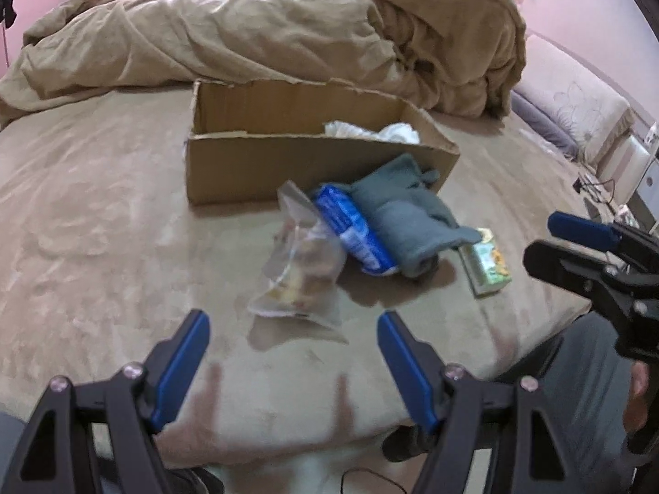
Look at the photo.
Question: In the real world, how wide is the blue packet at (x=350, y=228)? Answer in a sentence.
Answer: The breadth of the blue packet at (x=350, y=228) is about 21 millimetres.

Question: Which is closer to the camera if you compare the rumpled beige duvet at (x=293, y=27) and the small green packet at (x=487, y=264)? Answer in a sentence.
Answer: When the rumpled beige duvet at (x=293, y=27) and the small green packet at (x=487, y=264) are compared by distance to the camera, the closer is the small green packet.

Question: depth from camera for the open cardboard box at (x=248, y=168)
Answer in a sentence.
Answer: The open cardboard box at (x=248, y=168) has a depth from the camera of 204 millimetres.

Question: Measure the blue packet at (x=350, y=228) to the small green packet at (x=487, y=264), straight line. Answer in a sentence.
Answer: The distance from the blue packet at (x=350, y=228) to the small green packet at (x=487, y=264) is 150 millimetres.

